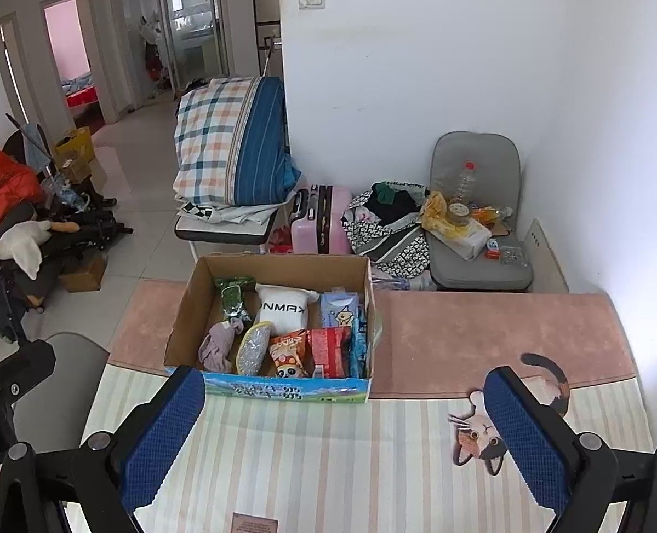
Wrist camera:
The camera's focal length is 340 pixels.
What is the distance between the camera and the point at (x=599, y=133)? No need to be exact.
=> 69 centimetres from the camera.
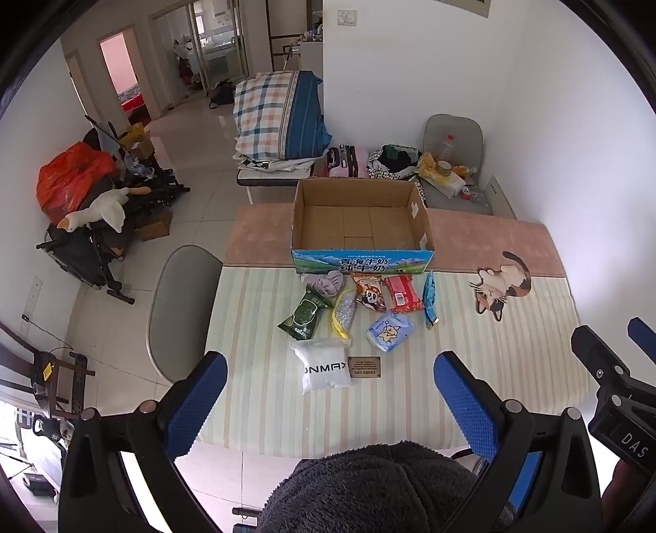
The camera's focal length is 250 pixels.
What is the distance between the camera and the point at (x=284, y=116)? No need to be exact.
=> 103 centimetres from the camera.
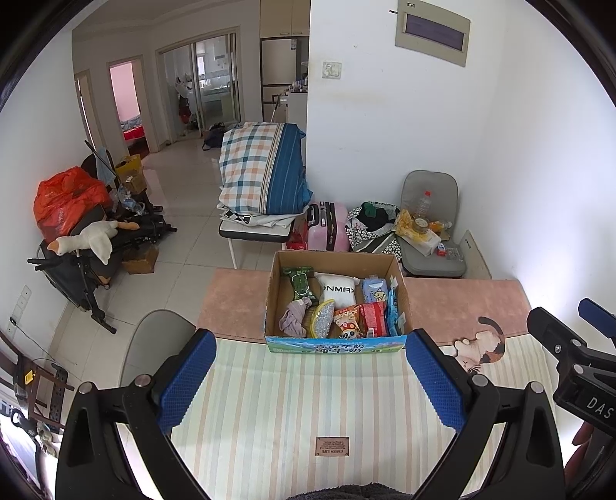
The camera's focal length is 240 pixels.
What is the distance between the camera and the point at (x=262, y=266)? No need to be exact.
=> 169 centimetres from the camera.
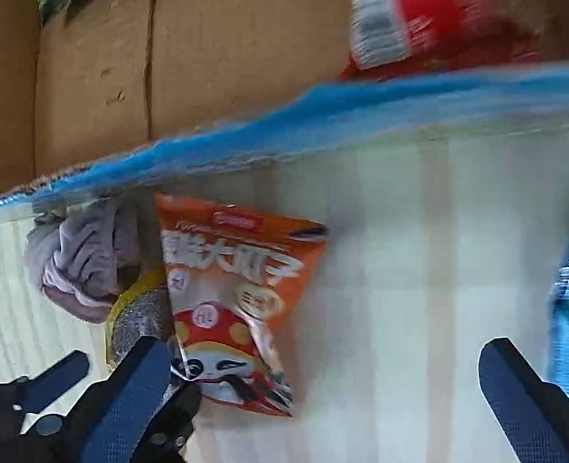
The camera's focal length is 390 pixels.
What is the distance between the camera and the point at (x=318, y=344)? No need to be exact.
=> 19 centimetres from the camera.
